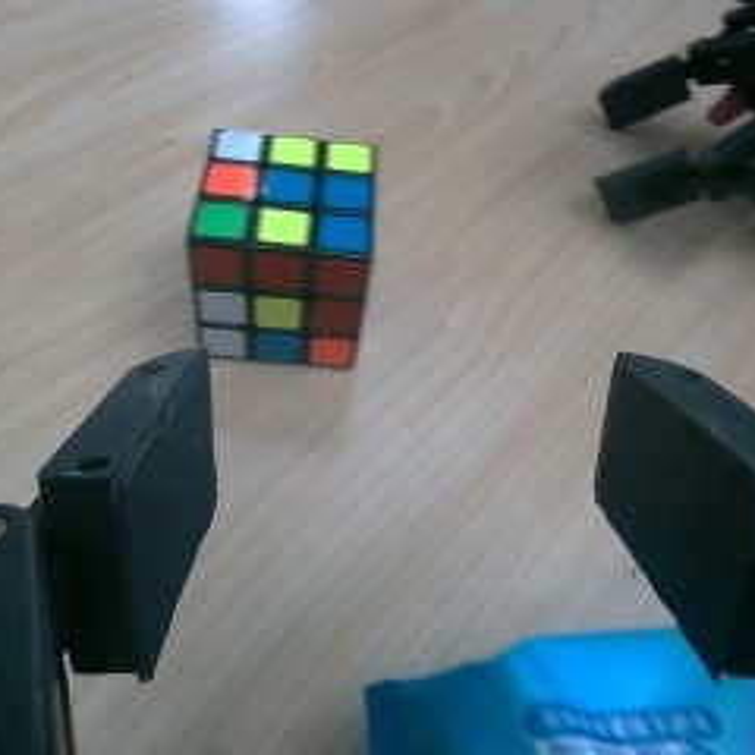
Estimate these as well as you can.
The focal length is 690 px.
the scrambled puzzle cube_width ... 2.1 inches
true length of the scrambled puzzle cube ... 3.0 inches
